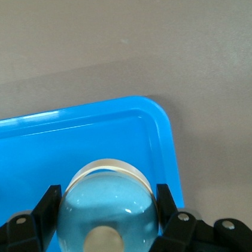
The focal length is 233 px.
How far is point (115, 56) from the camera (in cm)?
26.4
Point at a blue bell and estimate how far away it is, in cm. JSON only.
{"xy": [108, 205], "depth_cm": 11.6}
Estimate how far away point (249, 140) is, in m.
0.257
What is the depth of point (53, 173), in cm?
28.3
